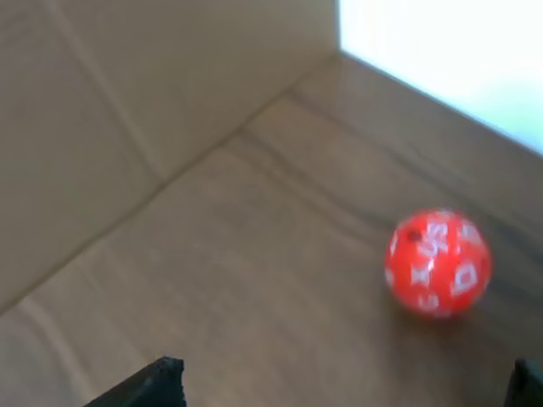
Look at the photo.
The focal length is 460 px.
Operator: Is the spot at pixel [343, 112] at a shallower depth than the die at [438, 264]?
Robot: no
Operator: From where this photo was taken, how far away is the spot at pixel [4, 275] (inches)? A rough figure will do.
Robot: 13 in
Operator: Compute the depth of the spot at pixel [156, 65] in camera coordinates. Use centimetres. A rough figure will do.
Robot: 32 cm
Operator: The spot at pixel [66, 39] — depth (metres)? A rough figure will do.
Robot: 0.28 m
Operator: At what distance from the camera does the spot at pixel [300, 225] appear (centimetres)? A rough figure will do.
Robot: 35 cm
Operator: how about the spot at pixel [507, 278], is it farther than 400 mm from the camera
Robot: no
